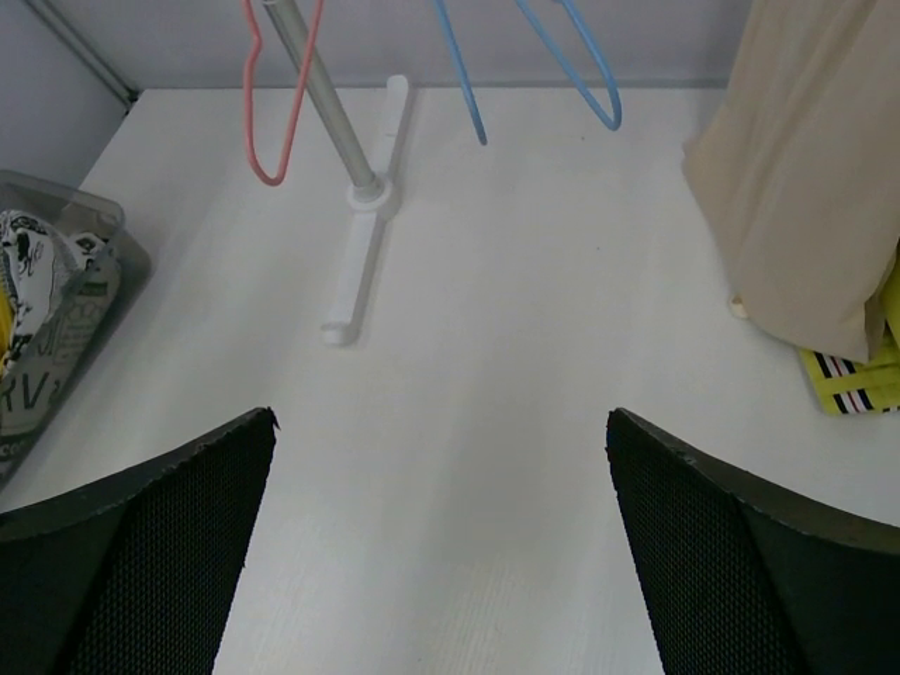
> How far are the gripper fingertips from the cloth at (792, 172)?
33.4 centimeters
